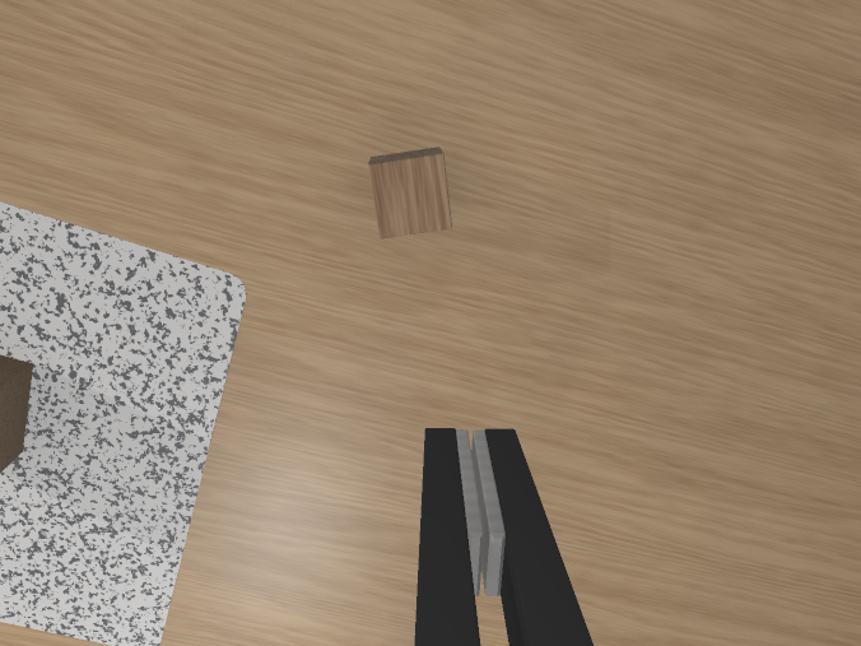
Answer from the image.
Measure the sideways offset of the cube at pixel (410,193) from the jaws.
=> Seen from the wrist camera, the cube at pixel (410,193) is offset from the fingertips by 1.1 centimetres to the left.
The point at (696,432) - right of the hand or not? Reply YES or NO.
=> YES
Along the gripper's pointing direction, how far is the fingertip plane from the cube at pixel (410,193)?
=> The along-axis distance from the fingertips to the cube at pixel (410,193) works out to 15.1 centimetres.
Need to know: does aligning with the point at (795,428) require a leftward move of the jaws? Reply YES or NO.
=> NO
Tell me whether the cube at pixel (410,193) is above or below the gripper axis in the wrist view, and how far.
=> On the wrist cam picture, the cube at pixel (410,193) is away from where the fingers aim, vertically, by 2.2 centimetres up.
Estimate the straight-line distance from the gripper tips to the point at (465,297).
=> The point at (465,297) lies roughly 18.5 centimetres from the fingertips.
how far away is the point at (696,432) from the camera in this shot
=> The image puts the point at (696,432) at a depth of 31.8 centimetres.
